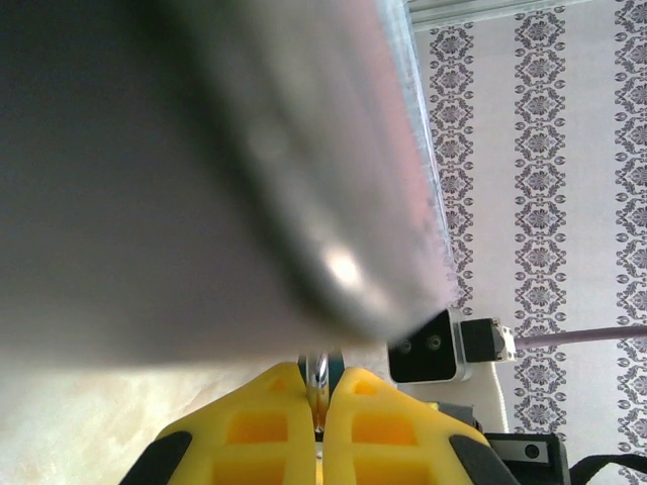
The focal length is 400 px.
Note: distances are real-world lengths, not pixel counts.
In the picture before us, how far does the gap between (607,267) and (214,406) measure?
0.669 meters

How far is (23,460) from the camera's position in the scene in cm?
9.4

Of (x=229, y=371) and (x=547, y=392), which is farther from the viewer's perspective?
(x=547, y=392)

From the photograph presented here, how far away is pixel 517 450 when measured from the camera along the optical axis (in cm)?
17.5

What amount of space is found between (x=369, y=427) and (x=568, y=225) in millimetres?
645

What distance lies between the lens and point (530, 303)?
0.608 meters

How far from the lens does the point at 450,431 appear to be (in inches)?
2.55

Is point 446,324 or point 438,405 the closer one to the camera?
point 438,405

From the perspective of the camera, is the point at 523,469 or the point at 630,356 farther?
the point at 630,356

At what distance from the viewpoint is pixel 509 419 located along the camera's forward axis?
24.01 inches

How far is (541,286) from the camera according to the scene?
23.80 inches

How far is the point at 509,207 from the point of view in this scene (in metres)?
0.627

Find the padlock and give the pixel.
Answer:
(319,369)

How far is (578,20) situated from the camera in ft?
1.985

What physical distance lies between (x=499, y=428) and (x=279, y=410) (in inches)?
6.87

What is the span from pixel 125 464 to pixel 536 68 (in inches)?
28.88

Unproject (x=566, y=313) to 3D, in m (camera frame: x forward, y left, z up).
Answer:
(0.590, -0.374, -0.102)

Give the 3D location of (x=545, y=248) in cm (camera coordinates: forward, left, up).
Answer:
(60.5, -35.1, -0.3)
